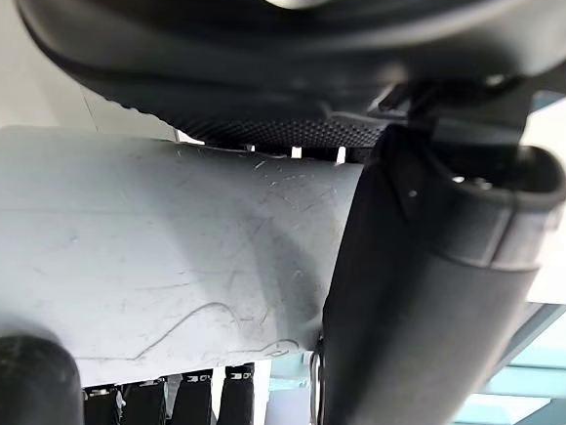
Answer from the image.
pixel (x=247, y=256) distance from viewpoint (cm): 7.6
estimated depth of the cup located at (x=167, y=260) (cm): 7.1
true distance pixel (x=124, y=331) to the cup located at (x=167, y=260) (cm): 1.8
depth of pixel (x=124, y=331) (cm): 6.6
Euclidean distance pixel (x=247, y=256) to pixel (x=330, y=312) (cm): 2.6
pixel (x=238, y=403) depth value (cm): 13.3
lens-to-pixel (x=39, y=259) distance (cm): 6.4
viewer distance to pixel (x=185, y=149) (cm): 7.8
